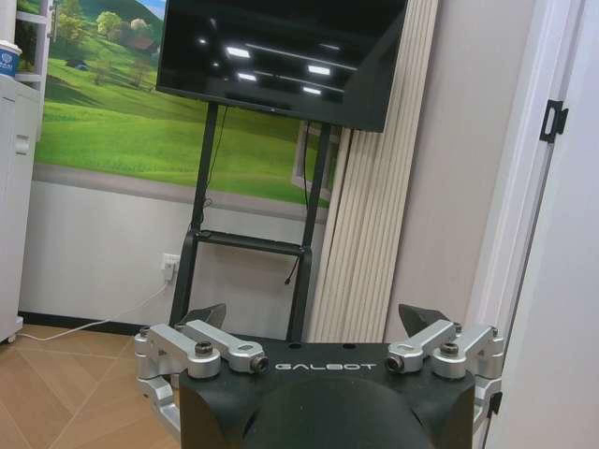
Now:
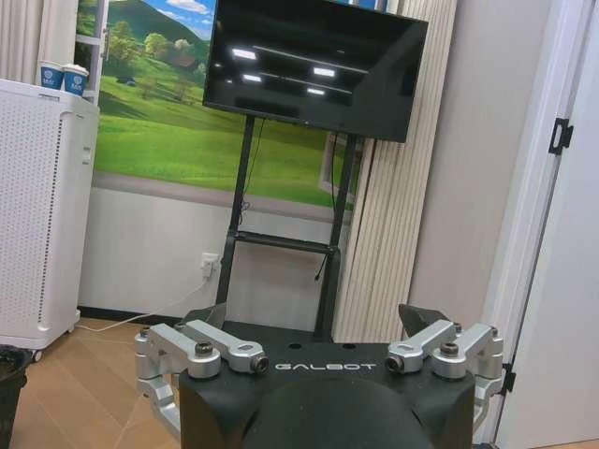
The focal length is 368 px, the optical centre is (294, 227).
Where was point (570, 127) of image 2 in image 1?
[564, 110]
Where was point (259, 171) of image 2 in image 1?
[225, 165]
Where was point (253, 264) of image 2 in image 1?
[219, 266]
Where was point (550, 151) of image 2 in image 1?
[542, 138]
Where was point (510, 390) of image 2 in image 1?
[496, 412]
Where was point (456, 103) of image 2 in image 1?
[440, 89]
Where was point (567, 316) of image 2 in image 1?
[562, 327]
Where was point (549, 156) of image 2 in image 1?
[540, 144]
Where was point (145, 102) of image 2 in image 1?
[98, 88]
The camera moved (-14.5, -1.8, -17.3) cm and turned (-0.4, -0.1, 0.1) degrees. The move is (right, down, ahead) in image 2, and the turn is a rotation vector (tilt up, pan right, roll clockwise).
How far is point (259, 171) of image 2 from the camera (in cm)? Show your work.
Match in image 1: (225, 165)
Lens distortion: small
With the camera's turn undone = (225, 165) rotated by (0.4, 0.1, -0.1) degrees = (225, 162)
Parallax in x = 225 − 259 = -34 px
Pixels from centre = 225 − 294 = -69 px
Depth = (focal length × move right − pixels from centre × move ahead) ÷ parallax = (368 × (-14.5) − (-69) × (-17.3)) ÷ (-34) = (-5336 − 1193.7) ÷ (-34) = -6529.7 ÷ (-34) = 192.0 cm
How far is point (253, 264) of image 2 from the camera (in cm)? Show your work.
Match in image 1: (219, 266)
Lens distortion: small
With the camera's turn undone = (219, 266) rotated by (0.4, 0.1, -0.1) degrees = (220, 264)
Parallax in x = 220 − 253 = -33 px
Pixels from centre = 220 − 294 = -74 px
Depth = (focal length × move right − pixels from centre × move ahead) ÷ parallax = (368 × (-14.5) − (-74) × (-17.3)) ÷ (-33) = (-5336 − 1280.2) ÷ (-33) = -6616.2 ÷ (-33) = 200.5 cm
